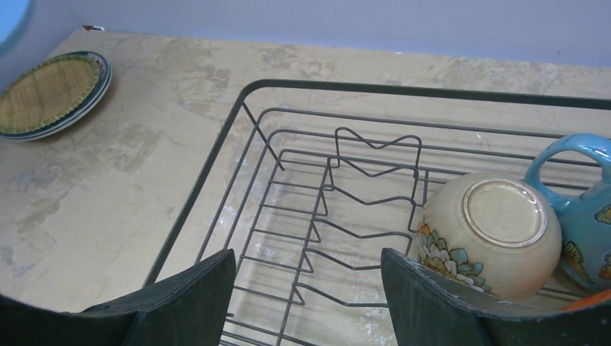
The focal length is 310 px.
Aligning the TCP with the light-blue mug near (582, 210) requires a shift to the right.
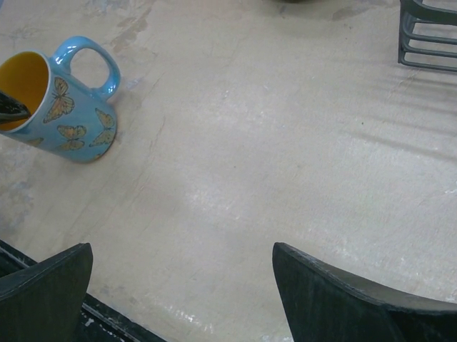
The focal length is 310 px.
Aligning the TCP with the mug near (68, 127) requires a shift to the left.
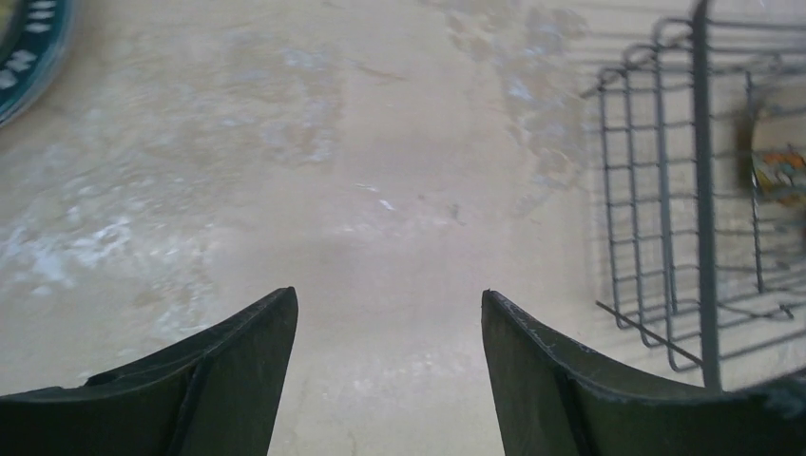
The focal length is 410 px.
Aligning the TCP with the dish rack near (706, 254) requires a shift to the right.
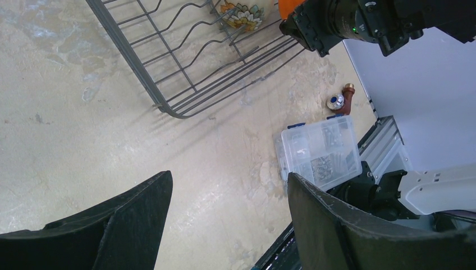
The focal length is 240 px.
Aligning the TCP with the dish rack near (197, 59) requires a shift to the left.
